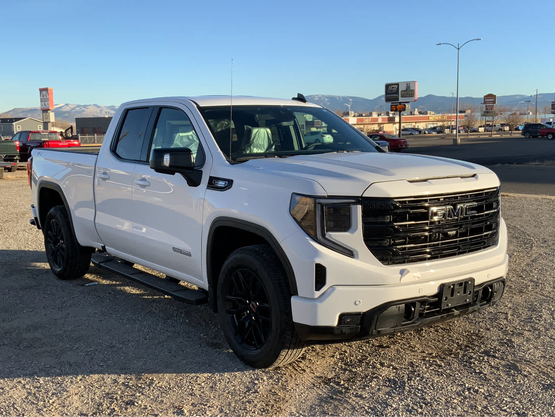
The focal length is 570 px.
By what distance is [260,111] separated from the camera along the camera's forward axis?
513 cm

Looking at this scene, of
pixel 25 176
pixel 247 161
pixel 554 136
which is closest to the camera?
pixel 247 161

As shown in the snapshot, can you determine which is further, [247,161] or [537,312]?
[537,312]

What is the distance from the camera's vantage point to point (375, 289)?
3574 millimetres

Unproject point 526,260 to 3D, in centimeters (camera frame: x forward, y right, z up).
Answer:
(728, 320, -66)

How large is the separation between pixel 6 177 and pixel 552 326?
70.9 feet

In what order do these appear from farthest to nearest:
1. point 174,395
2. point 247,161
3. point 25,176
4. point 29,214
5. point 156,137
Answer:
point 25,176 → point 29,214 → point 156,137 → point 247,161 → point 174,395

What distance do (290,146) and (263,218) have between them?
1.33m

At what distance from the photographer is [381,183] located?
3.62m

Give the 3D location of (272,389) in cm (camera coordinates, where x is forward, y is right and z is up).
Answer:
(379, -3, -121)

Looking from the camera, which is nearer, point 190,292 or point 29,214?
point 190,292

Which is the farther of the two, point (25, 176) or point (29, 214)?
point (25, 176)

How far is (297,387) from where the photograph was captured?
3.79m

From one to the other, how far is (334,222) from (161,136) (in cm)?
226

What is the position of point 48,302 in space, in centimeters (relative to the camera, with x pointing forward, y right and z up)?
(589, -239, -98)

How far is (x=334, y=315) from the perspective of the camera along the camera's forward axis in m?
3.56

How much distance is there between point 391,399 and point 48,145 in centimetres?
2744

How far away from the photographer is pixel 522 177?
19.0 metres

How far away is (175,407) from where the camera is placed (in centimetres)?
354

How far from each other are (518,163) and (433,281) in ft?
80.7

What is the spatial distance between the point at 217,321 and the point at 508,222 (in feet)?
22.1

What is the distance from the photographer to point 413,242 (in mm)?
3717

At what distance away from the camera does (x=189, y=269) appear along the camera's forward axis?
15.3 ft
